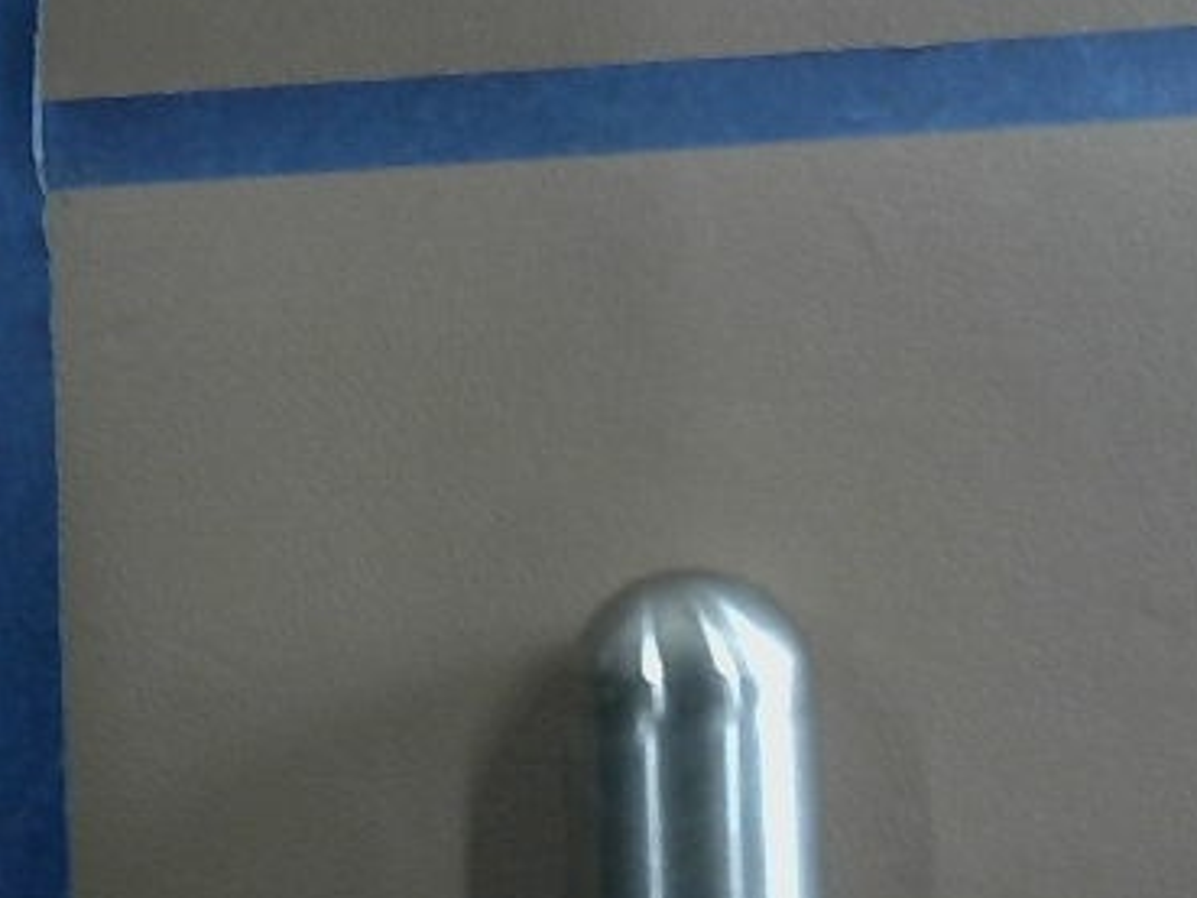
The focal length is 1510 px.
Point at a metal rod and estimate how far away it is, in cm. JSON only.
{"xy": [705, 744], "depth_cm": 14.0}
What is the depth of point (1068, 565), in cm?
15.8
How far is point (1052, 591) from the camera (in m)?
0.16
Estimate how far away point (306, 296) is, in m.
0.16
